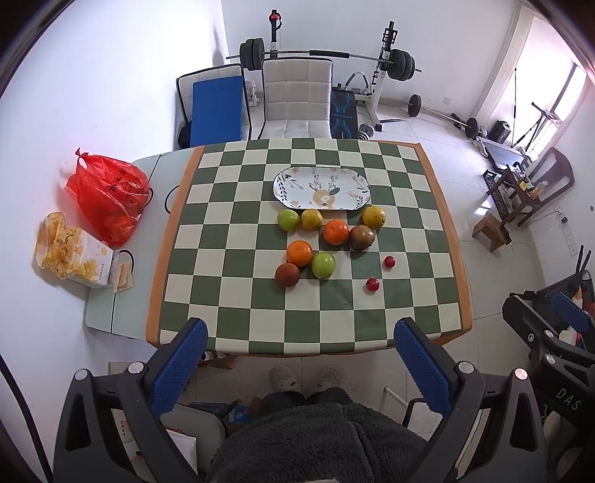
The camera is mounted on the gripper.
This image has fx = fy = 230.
Down or up in the picture: which way must the dark fruit at pixel (288, 272) go to end up at the oval floral plate at pixel (300, 187)?
[a] up
[b] down
a
Measured against the red plastic bag at pixel (110, 188), does the oval floral plate at pixel (300, 187) sit left or right in the frame?
[a] right
[b] left
a
To put the red plastic bag at pixel (110, 188) where the dark fruit at pixel (288, 272) is, should it go right or left in the photo?
[a] left
[b] right
b
